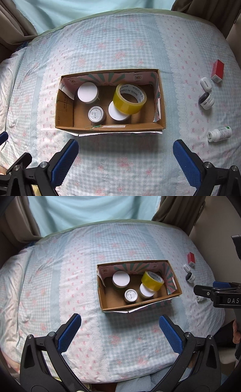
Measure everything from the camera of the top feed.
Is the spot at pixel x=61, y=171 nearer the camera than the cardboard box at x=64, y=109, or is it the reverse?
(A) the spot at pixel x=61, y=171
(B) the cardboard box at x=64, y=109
A
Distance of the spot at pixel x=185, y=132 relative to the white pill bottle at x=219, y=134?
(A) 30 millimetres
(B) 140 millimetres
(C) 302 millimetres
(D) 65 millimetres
B
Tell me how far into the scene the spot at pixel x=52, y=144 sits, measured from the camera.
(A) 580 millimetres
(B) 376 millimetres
B
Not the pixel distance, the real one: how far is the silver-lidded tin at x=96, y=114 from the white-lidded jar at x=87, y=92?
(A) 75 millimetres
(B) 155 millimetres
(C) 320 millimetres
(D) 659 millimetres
A
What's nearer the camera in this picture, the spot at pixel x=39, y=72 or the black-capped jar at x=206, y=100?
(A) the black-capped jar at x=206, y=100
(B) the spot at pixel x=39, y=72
A
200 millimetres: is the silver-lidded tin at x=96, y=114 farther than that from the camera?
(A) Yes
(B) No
A
